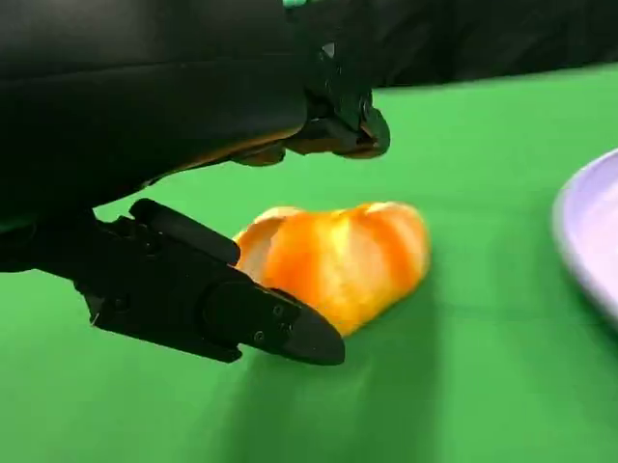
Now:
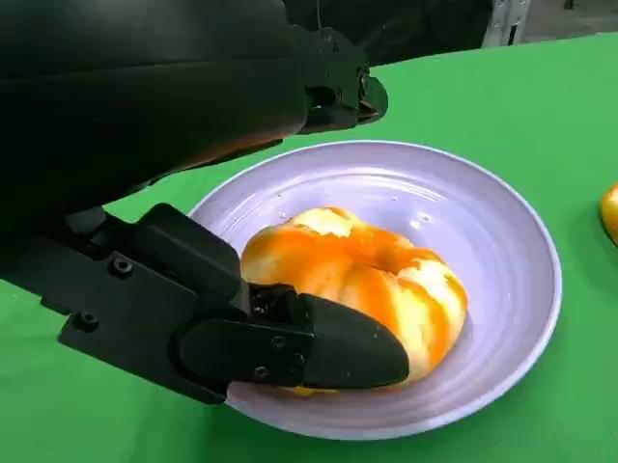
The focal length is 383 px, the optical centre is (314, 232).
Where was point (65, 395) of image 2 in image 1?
[445, 369]
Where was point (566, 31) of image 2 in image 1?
out of view
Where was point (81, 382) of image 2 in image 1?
[460, 358]
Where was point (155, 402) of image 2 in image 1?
[579, 405]
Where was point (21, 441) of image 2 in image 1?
[411, 406]
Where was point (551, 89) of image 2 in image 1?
out of view
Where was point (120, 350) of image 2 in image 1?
on the gripper
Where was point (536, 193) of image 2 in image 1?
out of view
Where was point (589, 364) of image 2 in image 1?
out of view
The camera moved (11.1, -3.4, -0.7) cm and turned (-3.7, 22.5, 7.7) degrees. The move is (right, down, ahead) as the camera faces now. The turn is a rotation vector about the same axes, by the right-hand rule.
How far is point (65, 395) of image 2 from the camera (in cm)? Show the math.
In image 1: (445, 369)
Lens distortion: small
Corrected for the turn = (445, 369) rotated by (3.7, -22.5, -7.7) degrees = (303, 327)
Parallax in x = 303 − 65 = 238 px
Pixels from centre = 303 − 314 = -11 px
Depth = (focal length × move right − pixels from centre × move ahead) / parallax = (383 × 11.1 − (-11) × (-0.7)) / 238 = (4251.3 − 7.7) / 238 = 4243.6 / 238 = 17.8 cm
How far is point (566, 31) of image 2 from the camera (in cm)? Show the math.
In image 1: out of view, so can't triangulate
Depth ≈ 222.3 cm
